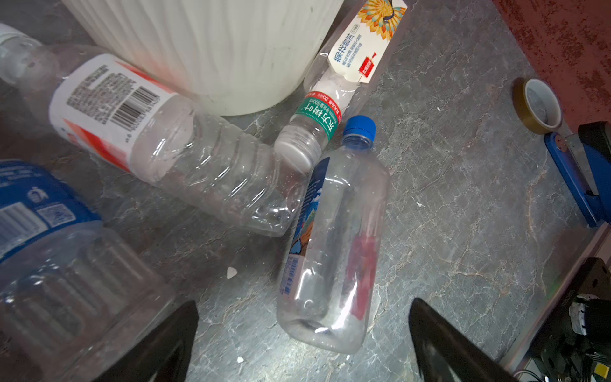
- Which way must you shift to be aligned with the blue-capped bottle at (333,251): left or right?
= right
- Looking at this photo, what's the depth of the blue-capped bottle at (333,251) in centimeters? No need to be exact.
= 15
